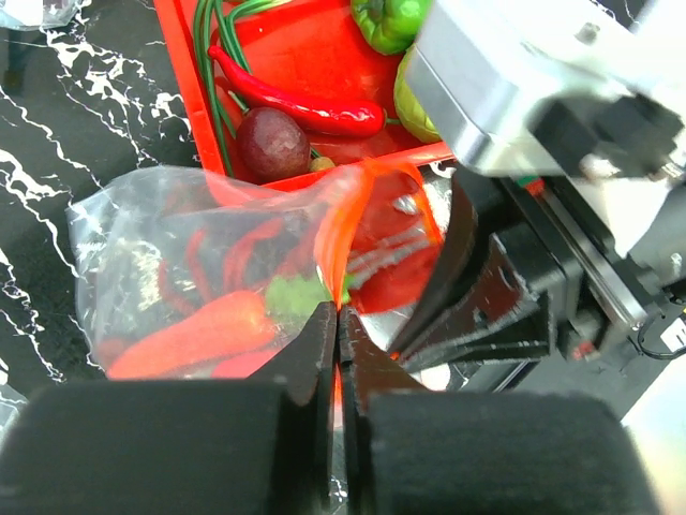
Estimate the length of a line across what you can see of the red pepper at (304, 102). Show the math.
Actual size ≈ 14.1 cm
Edges: (225, 75), (381, 130)
Apparent size = sqrt((381 - 225)^2 + (130 - 75)^2) = 165 px
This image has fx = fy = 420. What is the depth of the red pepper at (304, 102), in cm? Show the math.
Distance = focal length * actual size / apparent size = 420 * 14.1 / 165 = 35.9 cm
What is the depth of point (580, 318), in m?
0.153
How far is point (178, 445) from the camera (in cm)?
3.2
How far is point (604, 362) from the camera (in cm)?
45.6
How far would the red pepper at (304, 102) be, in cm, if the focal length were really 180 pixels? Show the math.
Distance = focal length * actual size / apparent size = 180 * 14.1 / 165 = 15.4 cm
